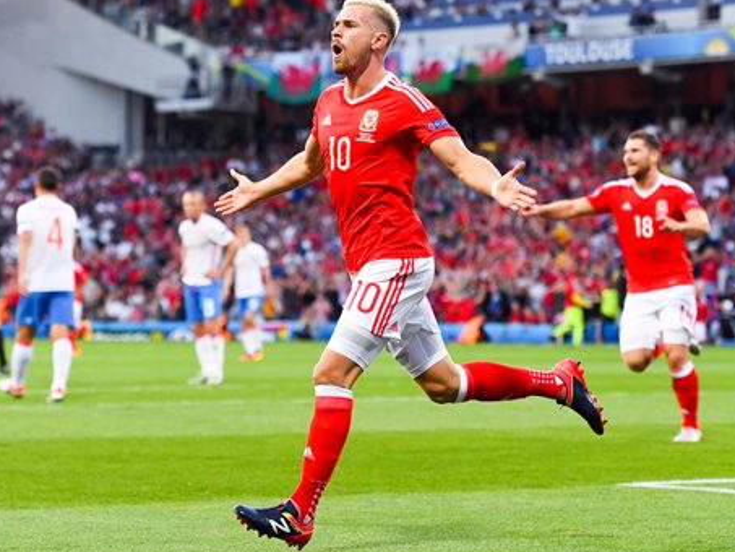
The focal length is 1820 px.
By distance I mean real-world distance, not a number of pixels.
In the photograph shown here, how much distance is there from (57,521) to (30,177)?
169 feet

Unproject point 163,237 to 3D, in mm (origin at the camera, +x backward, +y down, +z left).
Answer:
(-55314, -1156, 6195)

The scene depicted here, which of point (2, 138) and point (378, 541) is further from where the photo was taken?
point (2, 138)

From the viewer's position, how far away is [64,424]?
1631cm

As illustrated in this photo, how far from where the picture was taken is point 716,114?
168 feet

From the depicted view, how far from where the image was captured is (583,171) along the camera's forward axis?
49.6 m

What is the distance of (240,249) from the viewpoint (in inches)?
1215

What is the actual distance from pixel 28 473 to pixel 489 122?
148 feet

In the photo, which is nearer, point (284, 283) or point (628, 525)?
point (628, 525)

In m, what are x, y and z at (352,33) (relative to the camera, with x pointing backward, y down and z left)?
(-8.69, -1.16, 0.07)

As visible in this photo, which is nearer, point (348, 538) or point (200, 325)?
point (348, 538)

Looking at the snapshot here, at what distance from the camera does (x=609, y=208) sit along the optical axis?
14597 mm

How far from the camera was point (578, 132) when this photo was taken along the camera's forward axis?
175ft

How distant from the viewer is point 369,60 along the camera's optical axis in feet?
28.8

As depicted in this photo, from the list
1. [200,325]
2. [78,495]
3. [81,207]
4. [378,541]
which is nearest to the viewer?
[378,541]

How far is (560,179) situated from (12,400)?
31.4m

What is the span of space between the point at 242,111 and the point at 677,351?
151 feet

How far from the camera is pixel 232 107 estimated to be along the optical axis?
59.1 m

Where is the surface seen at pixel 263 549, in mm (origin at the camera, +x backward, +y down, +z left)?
(-8278, 1241, 471)

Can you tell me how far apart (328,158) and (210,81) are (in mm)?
50953

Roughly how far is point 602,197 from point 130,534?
6944 mm

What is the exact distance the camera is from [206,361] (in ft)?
75.2

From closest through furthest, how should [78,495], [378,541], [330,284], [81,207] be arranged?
[378,541] < [78,495] < [330,284] < [81,207]
